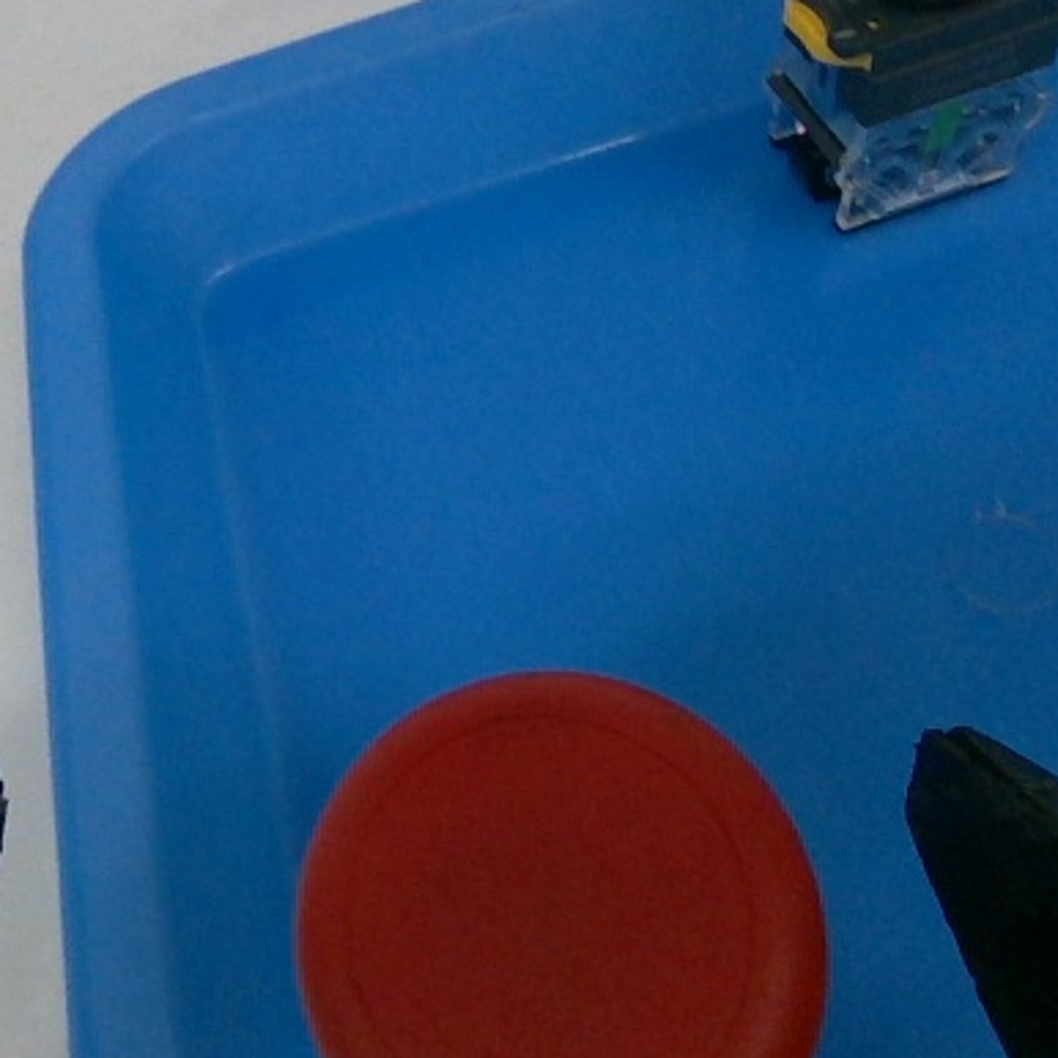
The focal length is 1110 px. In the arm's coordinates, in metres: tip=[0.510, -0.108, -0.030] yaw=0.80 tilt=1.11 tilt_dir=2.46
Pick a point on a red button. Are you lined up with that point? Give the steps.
Red button: at (563, 925)
Going straight down, the gripper lands at: (461, 784)
Error right in the image ≈ 0.008 m
Error up in the image ≈ -0.016 m
Image right, in the arm's axes = (cos(yaw), sin(yaw)) = (cos(0.80), sin(0.80)) = (0.697, 0.717)
Image up, in the arm's axes = (-sin(yaw), cos(yaw)) = (-0.717, 0.697)
Move = error right × image right + error up × image up = 0.008 × (0.697, 0.717) + (-0.016) × (-0.717, 0.697) = (0.017, -0.005) m
Goal = tip + move = (0.510, -0.108) + (0.017, -0.005) = (0.527, -0.113) m
Distance to move = √(0.017² + (-0.005)²) = 0.018 m
Lined up (within 0.02 m)? 0.018 < 0.02, so yes
